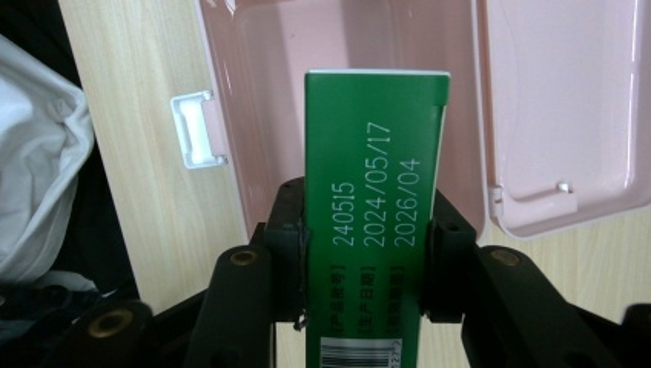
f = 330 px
How much distance separates the camera from the green carton near [373, 190], in millimeters? 73 mm
What distance separates pixel [94, 31] from the camera, in millimeters? 287 mm
How far is pixel [353, 201] from me, looking through this camera, in millimeters? 74 mm
In the actual world, pixel [409, 213] is how far from the green carton near [373, 190], in millimeters? 10 mm
